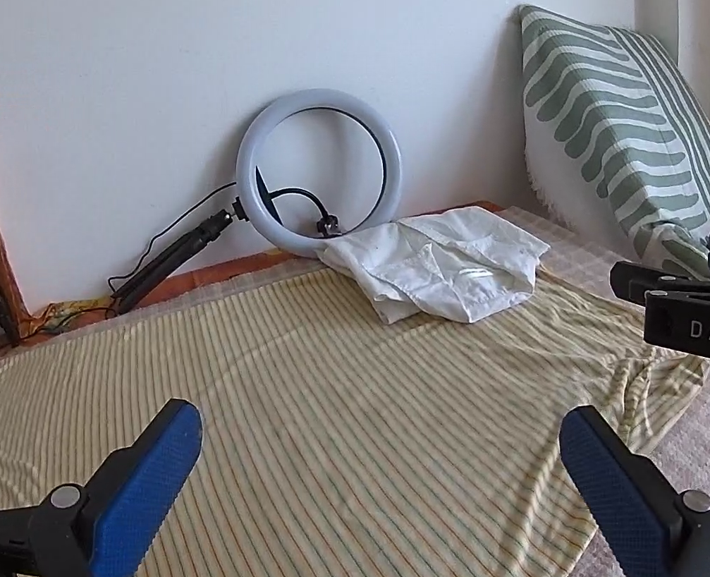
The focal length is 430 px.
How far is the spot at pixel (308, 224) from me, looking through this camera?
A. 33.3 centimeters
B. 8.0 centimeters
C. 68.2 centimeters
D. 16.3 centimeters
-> C.
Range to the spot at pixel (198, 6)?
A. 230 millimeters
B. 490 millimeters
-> B.
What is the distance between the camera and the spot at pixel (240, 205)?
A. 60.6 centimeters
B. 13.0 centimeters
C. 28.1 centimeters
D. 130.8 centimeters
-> A.
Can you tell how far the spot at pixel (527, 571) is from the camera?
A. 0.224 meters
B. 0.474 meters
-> A.
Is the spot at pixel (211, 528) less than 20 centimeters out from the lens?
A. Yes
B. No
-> B.
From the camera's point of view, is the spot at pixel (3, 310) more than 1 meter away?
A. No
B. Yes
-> A.
